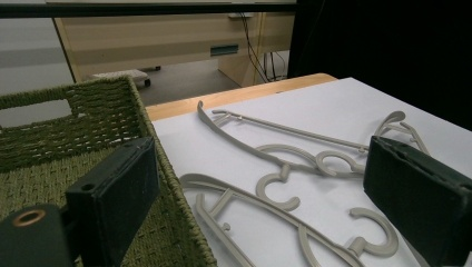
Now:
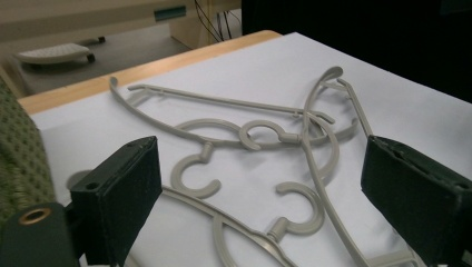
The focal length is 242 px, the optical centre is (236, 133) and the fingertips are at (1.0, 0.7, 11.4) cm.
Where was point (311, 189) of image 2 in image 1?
[383, 217]
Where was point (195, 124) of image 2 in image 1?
[271, 148]
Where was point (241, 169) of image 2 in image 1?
[316, 191]
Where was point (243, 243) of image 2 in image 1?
[326, 253]
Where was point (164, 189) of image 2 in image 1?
[252, 199]
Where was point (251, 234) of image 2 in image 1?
[333, 246]
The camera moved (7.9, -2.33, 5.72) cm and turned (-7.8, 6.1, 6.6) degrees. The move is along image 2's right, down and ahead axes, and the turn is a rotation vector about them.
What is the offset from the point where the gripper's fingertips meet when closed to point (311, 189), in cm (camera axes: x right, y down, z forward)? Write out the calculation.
Same point in image 1: (383, 217)
Lens distortion: small
Without the rotation = (383, 217) rotated by (7.8, -6.1, -6.6) degrees = (352, 164)
Disparity in x = 352 - 311 = 41 px
Pixels from centre = 352 - 236 = 116 px
Depth = (focal length · move right - pixels from centre · move ahead) / disparity = (242 · 7.9 - 116 · 5.72) / 41 = (1911.8 - 663.52) / 41 = 1248.28 / 41 = 30.4 cm
Right of the camera = (x - centre x) · depth / focal length = (311 - 236) · 30.4 / 242 = 9.4 cm
Down from the camera = (y - centre y) · depth / focal length = (189 - 133) · 30.4 / 242 = 7.0 cm
Offset = (right, down, depth) - fingertips = (9.4, 7.0, 30.4) - (1.0, 0.7, 11.4) = (8.4, 6.3, 19.0) cm
Between the fingers? no
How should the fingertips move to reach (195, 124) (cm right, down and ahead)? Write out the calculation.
Same point in image 1: (271, 148)
Lens distortion: small
Without the rotation = (271, 148) rotated by (7.8, -6.1, -6.6) degrees = (245, 112)
Disparity in x = 245 - 195 = 50 px
Pixels from centre = 245 - 236 = 9 px
Depth = (focal length · move right - pixels from centre · move ahead) / disparity = (242 · 7.9 - 9 · 5.72) / 50 = (1911.8 - 51.48) / 50 = 1860.32 / 50 = 37.2 cm
Right of the camera = (x - centre x) · depth / focal length = (195 - 236) · 37.2 / 242 = -6.3 cm
Down from the camera = (y - centre y) · depth / focal length = (124 - 133) · 37.2 / 242 = -1.4 cm
Offset = (right, down, depth) - fingertips = (-6.3, -1.4, 37.2) - (1.0, 0.7, 11.4) = (-7.3, -2.1, 25.8) cm
Between the fingers? no
